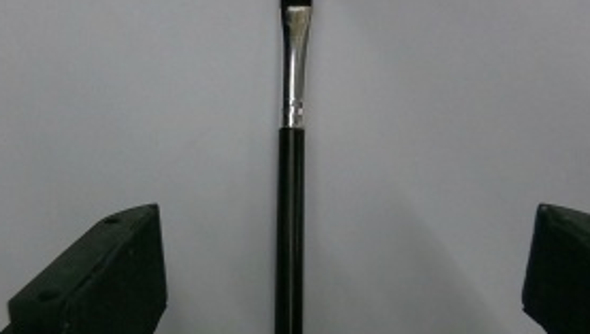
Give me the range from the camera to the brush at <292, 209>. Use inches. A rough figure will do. Approx. 5 inches.
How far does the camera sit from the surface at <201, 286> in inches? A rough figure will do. Approx. 5 inches.
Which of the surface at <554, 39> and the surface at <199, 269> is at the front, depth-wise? The surface at <199, 269>.
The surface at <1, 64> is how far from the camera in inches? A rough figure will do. Approx. 5 inches.
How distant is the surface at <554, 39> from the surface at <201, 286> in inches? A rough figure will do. Approx. 5 inches.
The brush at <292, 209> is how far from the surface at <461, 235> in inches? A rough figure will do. Approx. 2 inches.
